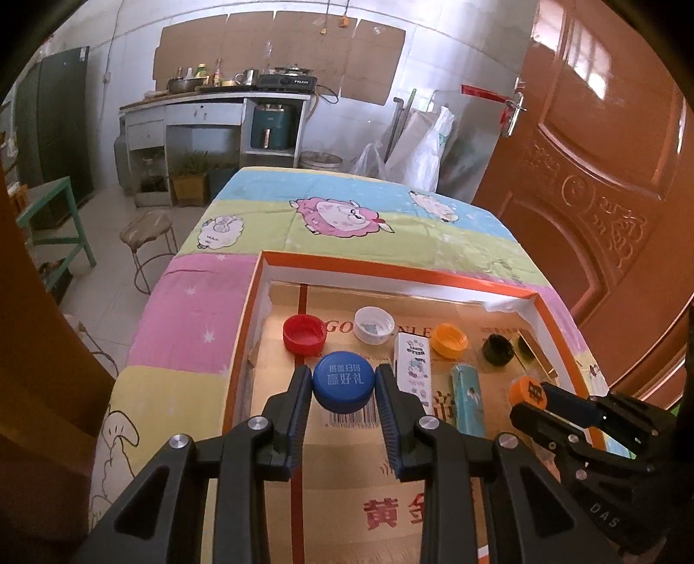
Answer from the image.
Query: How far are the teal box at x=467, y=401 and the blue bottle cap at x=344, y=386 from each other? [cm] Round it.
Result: 10
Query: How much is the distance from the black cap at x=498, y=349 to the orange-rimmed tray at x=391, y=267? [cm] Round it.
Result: 12
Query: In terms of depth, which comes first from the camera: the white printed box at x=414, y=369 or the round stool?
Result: white printed box
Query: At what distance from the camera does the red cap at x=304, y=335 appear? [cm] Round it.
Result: 18
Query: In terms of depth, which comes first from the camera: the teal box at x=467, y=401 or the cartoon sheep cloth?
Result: teal box
